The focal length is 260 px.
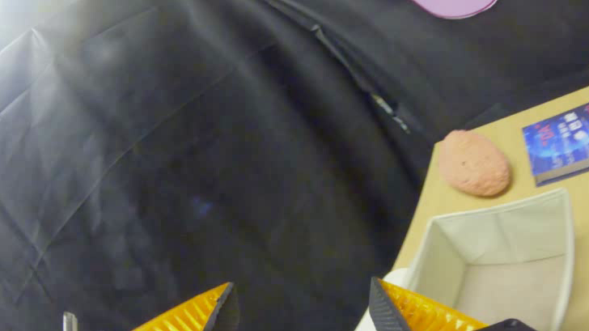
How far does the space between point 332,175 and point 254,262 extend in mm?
322

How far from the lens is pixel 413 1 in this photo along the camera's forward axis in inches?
21.91

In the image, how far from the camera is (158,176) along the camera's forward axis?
0.513 metres

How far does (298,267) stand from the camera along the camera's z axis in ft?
1.915

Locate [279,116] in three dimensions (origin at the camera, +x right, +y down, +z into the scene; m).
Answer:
(-0.038, -0.145, 0.665)

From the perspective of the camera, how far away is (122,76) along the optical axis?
0.525 metres

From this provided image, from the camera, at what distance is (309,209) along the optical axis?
25.05 inches

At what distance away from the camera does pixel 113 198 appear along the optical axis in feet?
1.510

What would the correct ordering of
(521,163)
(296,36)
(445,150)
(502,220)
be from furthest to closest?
(296,36) → (445,150) → (521,163) → (502,220)

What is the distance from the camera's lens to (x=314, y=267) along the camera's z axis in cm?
59.9

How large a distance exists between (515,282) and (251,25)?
95.7 centimetres

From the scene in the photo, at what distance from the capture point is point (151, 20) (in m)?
0.589

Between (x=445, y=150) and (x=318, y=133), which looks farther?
(x=318, y=133)

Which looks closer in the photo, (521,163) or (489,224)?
(489,224)

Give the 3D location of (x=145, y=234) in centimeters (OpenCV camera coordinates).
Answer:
(-31.0, 15.6, 46.9)

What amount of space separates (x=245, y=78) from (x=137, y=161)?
35.6cm

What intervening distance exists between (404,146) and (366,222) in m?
0.366
